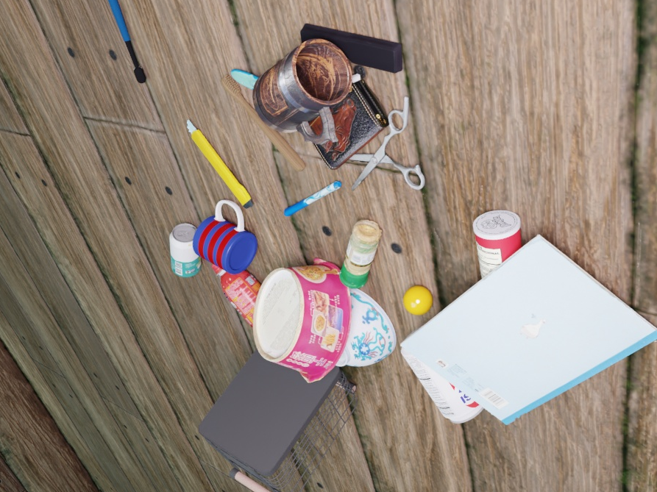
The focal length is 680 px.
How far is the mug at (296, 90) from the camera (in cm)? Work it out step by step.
Opposite edges: (262, 120), (344, 54)
True span ≈ 12.2 cm
Span in the image = √((344 − 262)² + (120 − 54)²) = 105 px
Distance = focal length × true span ÷ span in the image = 680 × 12.2 ÷ 105 = 79.0 cm
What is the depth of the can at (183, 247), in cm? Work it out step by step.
Opposite edges: (181, 223), (187, 277)
True span ≈ 10.0 cm
Span in the image = √((187 − 181)² + (277 − 223)²) = 54 px
Distance = focal length × true span ÷ span in the image = 680 × 10.0 ÷ 54 = 125.9 cm
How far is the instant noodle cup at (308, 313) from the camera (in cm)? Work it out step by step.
Opposite edges: (316, 258), (316, 381)
True span ≈ 18.3 cm
Span in the image = 381 − 258 = 123 px
Distance = focal length × true span ÷ span in the image = 680 × 18.3 ÷ 123 = 101.2 cm
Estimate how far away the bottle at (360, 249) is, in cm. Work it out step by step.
Opposite edges: (370, 219), (350, 288)
True span ≈ 9.9 cm
Span in the image = √((370 − 350)² + (288 − 219)²) = 72 px
Distance = focal length × true span ÷ span in the image = 680 × 9.9 ÷ 72 = 93.5 cm
